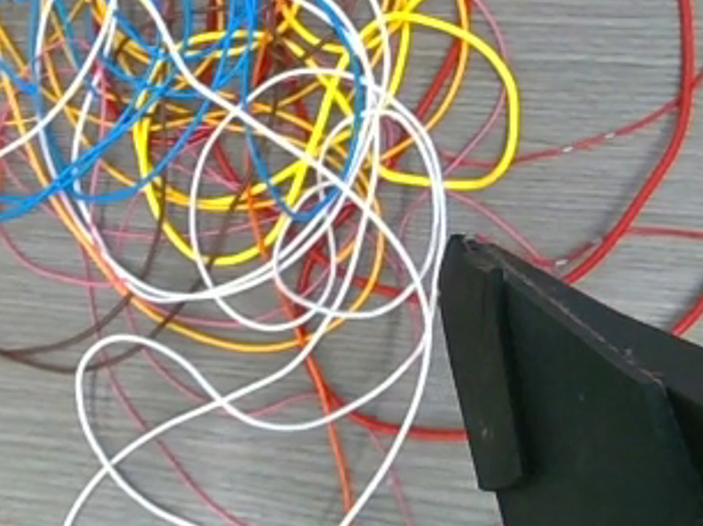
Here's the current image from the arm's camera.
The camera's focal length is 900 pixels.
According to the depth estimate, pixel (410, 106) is 33 centimetres from the camera.
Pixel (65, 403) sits 31 centimetres from the camera.
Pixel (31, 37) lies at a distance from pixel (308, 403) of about 17 centimetres.
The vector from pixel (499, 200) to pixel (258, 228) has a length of 8 centimetres.
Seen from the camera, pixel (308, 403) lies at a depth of 31 centimetres.
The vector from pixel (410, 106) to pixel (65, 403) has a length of 16 centimetres.
